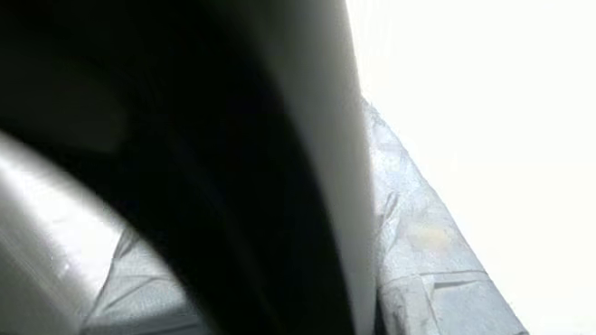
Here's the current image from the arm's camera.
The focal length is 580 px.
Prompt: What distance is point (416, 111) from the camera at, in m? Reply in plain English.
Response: Point (416, 111) has a depth from the camera of 0.384m.

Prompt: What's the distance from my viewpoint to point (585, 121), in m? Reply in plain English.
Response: The range from the camera to point (585, 121) is 0.379m.

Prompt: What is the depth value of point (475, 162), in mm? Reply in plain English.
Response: In camera coordinates, point (475, 162) has a depth of 358mm.

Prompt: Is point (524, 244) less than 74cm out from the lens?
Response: yes

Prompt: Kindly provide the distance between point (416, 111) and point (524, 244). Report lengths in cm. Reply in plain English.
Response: The Euclidean distance from point (416, 111) to point (524, 244) measures 10.6cm.

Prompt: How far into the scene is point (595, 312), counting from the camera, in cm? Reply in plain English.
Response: The distance between the lens and point (595, 312) is 30.1cm.

